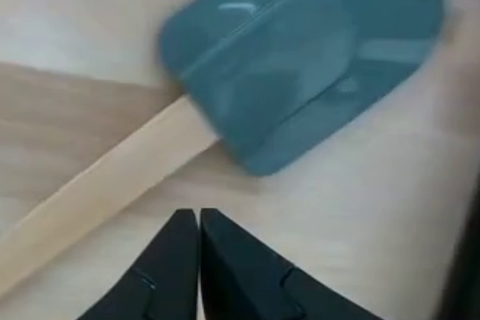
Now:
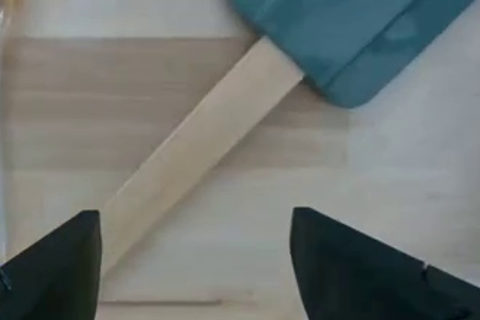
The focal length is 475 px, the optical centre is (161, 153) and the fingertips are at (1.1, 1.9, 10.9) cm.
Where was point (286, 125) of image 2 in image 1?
[196, 182]
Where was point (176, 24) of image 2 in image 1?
[103, 66]
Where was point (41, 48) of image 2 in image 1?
out of view
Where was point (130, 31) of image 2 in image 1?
[56, 65]
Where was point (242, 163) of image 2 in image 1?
[148, 212]
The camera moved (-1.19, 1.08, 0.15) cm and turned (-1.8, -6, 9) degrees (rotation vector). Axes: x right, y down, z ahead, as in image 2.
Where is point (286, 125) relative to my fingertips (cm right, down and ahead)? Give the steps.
In image 1: (196, 182)
Lens distortion: small
With the camera's turn undone = (196, 182) rotated by (1.8, 6, -9) degrees = (249, 158)
Disparity in x = 249 − 286 = -37 px
Pixels from centre = 249 − 161 = 88 px
Depth = (focal length × move right − pixels from centre × move ahead) ÷ disparity = (475 × (-1.19) − 88 × 0.15) ÷ (-37) = (-565.25 − 13.2) ÷ (-37) = -578.45 ÷ (-37) = 15.6 cm
Right of the camera = (x − centre x) × depth ÷ focal length = (286 − 161) × 15.6 ÷ 475 = 4.1 cm
Down from the camera = (y − centre y) × depth ÷ focal length = (125 − 153) × 15.6 ÷ 475 = -0.9 cm
Offset = (right, down, depth) − fingertips = (4.1, -0.9, 15.6) − (1.1, 1.9, 10.9) = (3.0, -2.8, 4.7) cm
If I closed now, would that point be between the fingertips? no
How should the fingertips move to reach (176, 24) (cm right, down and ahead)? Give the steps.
In image 1: (103, 66)
Lens distortion: small
With the camera's turn undone = (103, 66) rotated by (1.8, 6, -9) degrees = (139, 58)
Disparity in x = 139 − 176 = -37 px
Pixels from centre = 139 − 161 = -22 px
Depth = (focal length × move right − pixels from centre × move ahead) ÷ disparity = (475 × (-1.19) − (-22) × 0.15) ÷ (-37) = (-565.25 − (-3.3)) ÷ (-37) = -561.95 ÷ (-37) = 15.2 cm
Right of the camera = (x − centre x) × depth ÷ focal length = (176 − 161) × 15.2 ÷ 475 = 0.5 cm
Down from the camera = (y − centre y) × depth ÷ focal length = (24 − 153) × 15.2 ÷ 475 = -4.1 cm
Offset = (right, down, depth) − fingertips = (0.5, -4.1, 15.2) − (1.1, 1.9, 10.9) = (-0.6, -6.0, 4.3) cm
If I closed now, would that point be between the fingertips? no
